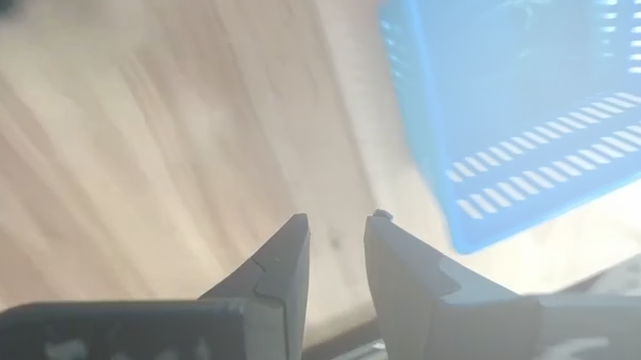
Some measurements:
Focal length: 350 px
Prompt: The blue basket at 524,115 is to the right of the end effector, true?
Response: Yes

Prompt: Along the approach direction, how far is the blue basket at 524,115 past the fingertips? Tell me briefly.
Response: 14.9 cm.

